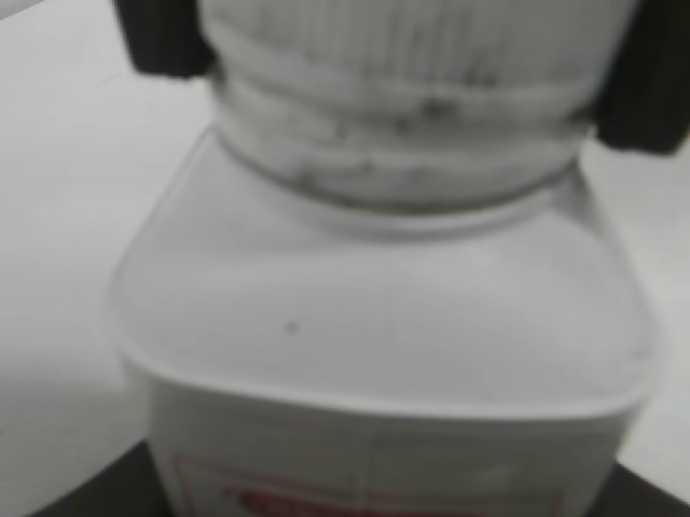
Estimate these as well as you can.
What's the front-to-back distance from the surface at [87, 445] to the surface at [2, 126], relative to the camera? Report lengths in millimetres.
141 millimeters
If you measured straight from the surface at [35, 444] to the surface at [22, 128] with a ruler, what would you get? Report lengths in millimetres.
196 millimeters
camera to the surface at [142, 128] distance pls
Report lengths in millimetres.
273 millimeters
